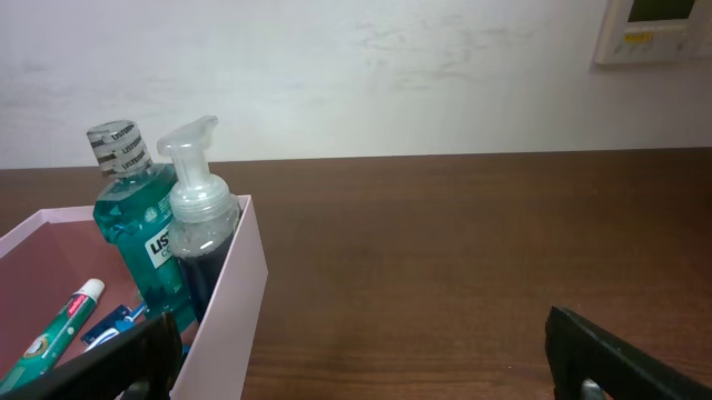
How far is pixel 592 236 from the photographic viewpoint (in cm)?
40.1

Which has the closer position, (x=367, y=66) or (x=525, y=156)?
(x=367, y=66)

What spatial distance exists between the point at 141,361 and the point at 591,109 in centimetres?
67.5

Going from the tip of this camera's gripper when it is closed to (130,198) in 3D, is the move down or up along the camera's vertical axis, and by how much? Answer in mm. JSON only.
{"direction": "up", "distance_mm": 35}

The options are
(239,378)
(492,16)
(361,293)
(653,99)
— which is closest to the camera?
(239,378)

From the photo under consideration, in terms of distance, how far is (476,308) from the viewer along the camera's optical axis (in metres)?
0.320

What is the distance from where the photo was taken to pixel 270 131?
0.611 metres

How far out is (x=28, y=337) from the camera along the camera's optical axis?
0.993 feet

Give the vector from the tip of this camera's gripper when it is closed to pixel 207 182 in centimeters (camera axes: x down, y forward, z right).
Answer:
(-4.7, 17.1, -10.7)

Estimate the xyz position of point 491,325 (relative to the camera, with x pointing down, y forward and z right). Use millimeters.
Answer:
(107, 303, 117)

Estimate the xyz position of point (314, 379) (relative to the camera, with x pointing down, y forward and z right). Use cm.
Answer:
(13.5, 26.8, -2.9)

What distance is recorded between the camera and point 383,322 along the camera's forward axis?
31.1 cm

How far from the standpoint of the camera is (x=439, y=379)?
0.865 ft

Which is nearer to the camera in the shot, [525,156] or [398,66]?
[398,66]

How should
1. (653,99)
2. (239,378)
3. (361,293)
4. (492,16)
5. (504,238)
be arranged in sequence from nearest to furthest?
(239,378), (361,293), (504,238), (492,16), (653,99)

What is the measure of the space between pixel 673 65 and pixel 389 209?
18.98 inches

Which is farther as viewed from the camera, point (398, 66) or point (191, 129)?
point (398, 66)

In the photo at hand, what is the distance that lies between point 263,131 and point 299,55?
0.142 meters

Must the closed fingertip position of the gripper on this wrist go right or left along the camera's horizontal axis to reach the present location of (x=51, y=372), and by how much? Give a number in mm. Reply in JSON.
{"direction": "left", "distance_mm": 55}

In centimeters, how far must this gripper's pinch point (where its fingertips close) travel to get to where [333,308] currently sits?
24.4

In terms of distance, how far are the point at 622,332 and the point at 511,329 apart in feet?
0.287

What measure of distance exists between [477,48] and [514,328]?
1.342 ft

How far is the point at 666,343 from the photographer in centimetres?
27.9

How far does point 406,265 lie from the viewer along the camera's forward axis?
0.375m

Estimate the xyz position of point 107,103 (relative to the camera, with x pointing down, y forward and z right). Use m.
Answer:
(-0.159, 0.599, -0.411)

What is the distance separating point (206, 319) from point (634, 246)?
424 millimetres

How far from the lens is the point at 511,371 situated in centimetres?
26.5
